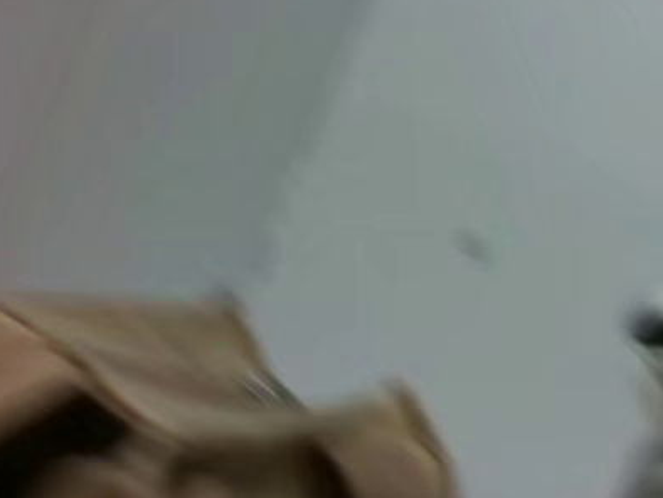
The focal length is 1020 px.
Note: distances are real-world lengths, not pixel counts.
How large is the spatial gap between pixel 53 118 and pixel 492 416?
44.7cm

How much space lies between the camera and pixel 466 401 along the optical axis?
2.916ft

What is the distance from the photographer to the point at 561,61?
0.87 metres

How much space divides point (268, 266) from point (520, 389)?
0.24 m

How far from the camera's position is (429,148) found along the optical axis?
0.89 m

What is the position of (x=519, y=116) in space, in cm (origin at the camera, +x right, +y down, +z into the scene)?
(16.0, -11.3, 87.5)

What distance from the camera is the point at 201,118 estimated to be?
2.726ft

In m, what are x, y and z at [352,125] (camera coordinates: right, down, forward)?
(0.019, -0.109, 0.901)

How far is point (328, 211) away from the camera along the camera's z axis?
90.6 centimetres

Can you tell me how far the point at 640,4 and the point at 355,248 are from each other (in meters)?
0.32

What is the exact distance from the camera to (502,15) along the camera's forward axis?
0.87 meters

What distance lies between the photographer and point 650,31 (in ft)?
2.81

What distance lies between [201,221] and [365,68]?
0.20 metres

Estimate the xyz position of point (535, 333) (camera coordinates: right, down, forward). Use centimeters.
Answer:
(17.4, 7.3, 87.8)

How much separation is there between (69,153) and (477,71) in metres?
0.36

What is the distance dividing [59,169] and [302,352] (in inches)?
12.02

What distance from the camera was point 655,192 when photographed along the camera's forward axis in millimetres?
855

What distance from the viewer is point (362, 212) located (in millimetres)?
900
